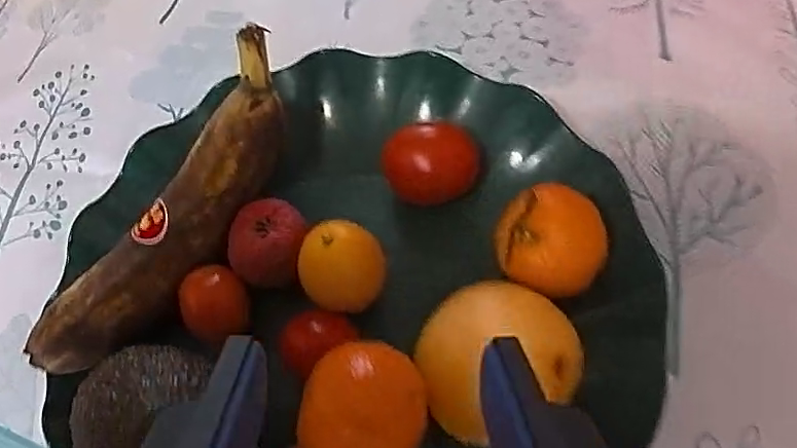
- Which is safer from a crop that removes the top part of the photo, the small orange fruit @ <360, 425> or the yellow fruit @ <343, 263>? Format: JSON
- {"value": "the small orange fruit"}
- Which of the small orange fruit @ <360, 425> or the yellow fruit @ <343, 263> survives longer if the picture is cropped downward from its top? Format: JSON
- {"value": "the small orange fruit"}
